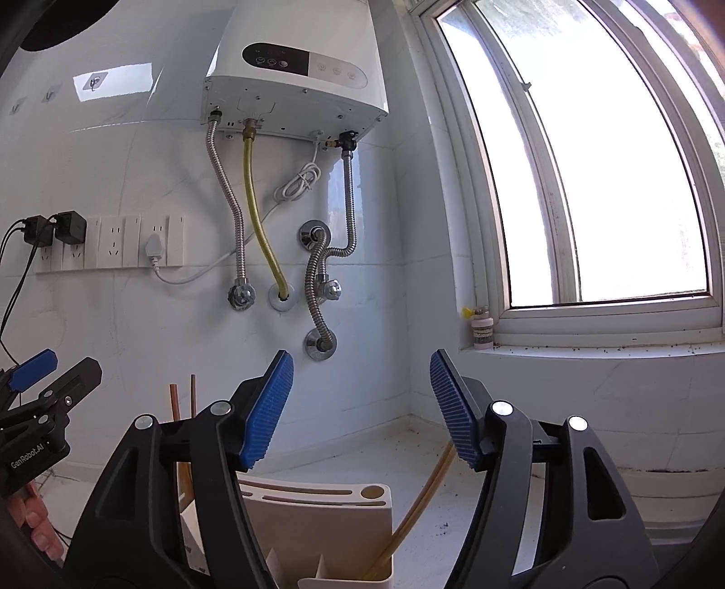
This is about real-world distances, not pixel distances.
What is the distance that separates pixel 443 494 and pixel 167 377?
49.3cm

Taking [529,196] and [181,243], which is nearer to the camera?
[181,243]

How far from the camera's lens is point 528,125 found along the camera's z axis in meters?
0.433

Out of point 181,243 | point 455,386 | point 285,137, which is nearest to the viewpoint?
point 455,386

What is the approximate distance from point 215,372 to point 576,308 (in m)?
0.623

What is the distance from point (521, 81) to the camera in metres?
0.425

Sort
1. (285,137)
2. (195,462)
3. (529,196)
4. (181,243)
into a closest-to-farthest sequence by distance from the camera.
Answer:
(195,462) → (181,243) → (529,196) → (285,137)

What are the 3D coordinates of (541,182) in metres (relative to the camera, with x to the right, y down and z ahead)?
(0.353, -0.203, 0.433)

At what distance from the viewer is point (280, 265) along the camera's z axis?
49.2 cm

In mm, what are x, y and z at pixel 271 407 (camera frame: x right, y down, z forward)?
(-31, 43, 88)

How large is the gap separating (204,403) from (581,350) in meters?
0.633

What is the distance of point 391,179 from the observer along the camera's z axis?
64.4cm

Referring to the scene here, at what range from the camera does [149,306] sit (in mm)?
366

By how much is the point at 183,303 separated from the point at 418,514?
0.442m

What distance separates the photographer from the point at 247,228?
453mm

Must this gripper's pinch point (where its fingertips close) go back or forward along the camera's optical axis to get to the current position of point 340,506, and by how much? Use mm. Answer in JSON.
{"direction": "forward", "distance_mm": 31}

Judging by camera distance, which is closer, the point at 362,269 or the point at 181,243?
the point at 181,243

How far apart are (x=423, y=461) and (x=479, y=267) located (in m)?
0.406

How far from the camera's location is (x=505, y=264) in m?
0.506

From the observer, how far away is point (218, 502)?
0.041 metres

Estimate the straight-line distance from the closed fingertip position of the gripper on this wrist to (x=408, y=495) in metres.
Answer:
0.384

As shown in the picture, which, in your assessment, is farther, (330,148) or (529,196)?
(330,148)

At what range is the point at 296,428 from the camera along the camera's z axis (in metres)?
0.480

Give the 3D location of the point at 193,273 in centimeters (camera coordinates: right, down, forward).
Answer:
(-28.2, -2.2, 41.2)

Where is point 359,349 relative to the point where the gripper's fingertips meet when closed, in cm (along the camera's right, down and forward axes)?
(-0.3, 9.3, 43.5)

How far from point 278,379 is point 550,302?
51.3 centimetres

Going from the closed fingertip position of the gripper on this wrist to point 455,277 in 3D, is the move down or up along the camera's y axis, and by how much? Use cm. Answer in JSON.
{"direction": "up", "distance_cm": 5.3}
